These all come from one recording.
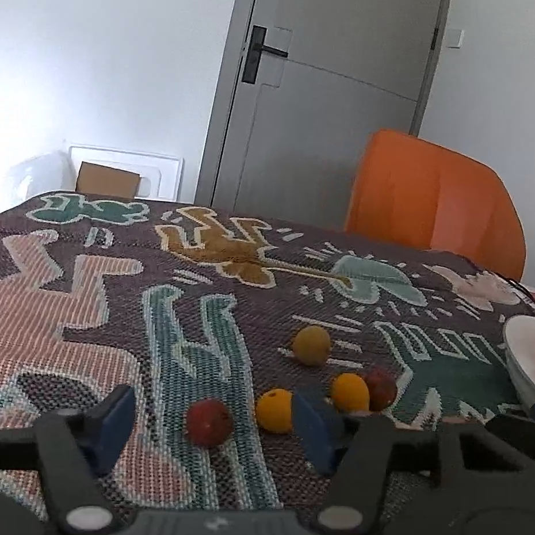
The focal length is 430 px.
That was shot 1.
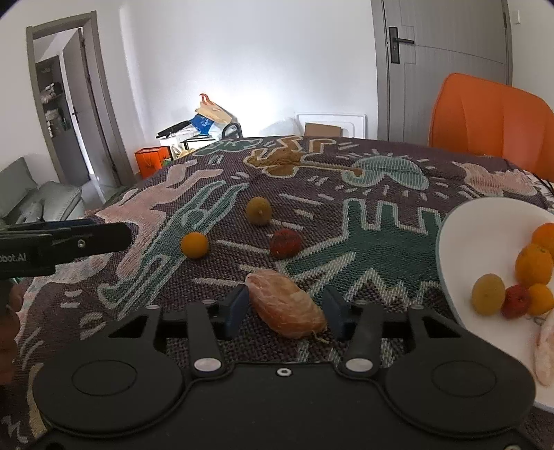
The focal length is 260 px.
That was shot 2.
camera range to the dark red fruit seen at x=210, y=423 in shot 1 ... 200 mm
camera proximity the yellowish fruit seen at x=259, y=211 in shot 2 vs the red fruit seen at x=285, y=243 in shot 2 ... the red fruit
